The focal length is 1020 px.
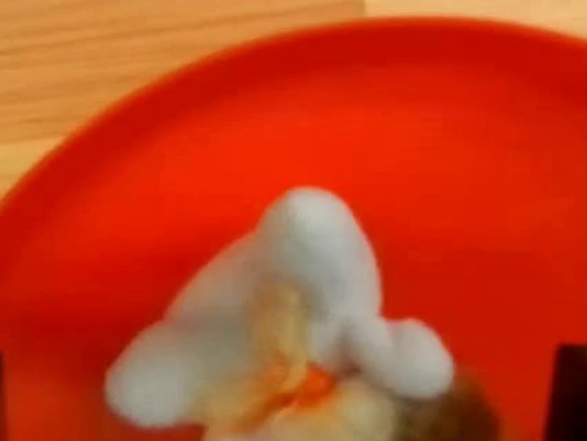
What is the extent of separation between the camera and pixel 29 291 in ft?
0.62

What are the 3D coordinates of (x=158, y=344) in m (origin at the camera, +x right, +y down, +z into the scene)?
(-0.024, 0.022, 0.181)

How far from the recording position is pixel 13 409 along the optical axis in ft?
0.64

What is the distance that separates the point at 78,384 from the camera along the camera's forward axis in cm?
19.5

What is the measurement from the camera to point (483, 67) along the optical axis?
0.19 meters

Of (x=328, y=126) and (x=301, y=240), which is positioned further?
(x=328, y=126)

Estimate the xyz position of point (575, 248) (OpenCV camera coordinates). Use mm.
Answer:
(49, 5, 195)

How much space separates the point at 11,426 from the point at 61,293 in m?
0.03

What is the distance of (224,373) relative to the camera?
7.05 inches

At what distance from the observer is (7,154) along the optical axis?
0.629ft

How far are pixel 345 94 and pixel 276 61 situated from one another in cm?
1.5

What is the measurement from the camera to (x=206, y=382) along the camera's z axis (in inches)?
7.08

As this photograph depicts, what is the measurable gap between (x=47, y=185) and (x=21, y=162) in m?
0.02

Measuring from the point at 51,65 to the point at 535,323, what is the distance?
10.2 centimetres

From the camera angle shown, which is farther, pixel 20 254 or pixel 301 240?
pixel 20 254

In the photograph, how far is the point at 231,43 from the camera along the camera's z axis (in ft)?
0.63

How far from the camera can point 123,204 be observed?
18.8 centimetres

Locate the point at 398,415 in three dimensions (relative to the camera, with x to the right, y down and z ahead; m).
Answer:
(0.018, 0.034, 0.180)

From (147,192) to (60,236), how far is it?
1.9 cm

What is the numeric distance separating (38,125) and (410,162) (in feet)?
0.23
